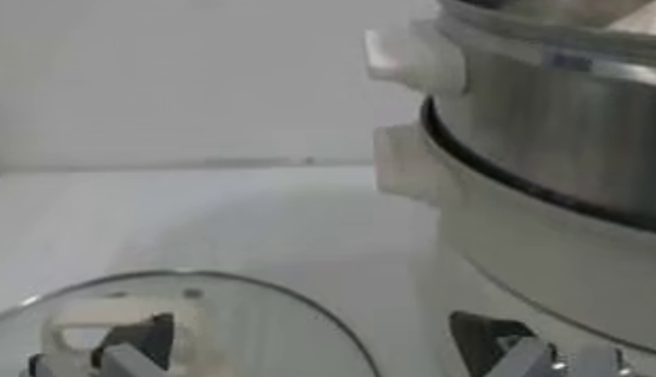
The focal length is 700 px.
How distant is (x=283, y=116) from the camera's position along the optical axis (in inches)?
27.31

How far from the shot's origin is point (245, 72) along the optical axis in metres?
0.674

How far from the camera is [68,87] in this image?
671 mm

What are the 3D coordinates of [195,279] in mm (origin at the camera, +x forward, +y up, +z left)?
(509, -67, 99)

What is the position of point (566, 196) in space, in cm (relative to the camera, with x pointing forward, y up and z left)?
(28.9, -0.3, -9.6)

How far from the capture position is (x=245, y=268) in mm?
529

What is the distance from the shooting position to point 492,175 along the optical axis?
12.40 inches

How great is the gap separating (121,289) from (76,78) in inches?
10.59

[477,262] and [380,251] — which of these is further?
[380,251]

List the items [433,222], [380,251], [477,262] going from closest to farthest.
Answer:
1. [477,262]
2. [380,251]
3. [433,222]

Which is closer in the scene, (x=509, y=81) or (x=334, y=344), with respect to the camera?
(x=509, y=81)

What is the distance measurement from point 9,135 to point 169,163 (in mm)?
167

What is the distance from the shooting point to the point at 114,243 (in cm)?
56.5

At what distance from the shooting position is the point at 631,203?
27.1 centimetres

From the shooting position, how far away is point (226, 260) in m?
0.542

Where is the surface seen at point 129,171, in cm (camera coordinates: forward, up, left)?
(69.8, 1.7, 20.4)

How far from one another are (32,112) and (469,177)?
51.0cm

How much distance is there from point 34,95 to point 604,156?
1.874ft

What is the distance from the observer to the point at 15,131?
68.5 cm

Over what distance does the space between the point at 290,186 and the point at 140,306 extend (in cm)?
31.8

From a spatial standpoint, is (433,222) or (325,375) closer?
(325,375)

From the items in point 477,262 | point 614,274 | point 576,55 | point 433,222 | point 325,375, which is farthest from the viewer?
point 433,222

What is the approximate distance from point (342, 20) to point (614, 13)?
266mm
